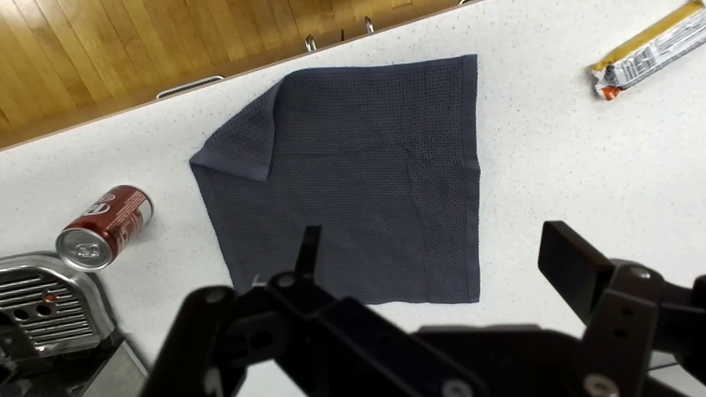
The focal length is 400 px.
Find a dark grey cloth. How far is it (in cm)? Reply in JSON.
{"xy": [353, 187], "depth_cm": 50.3}
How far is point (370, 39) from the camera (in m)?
0.432
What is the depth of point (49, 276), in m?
0.499
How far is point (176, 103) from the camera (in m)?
0.455
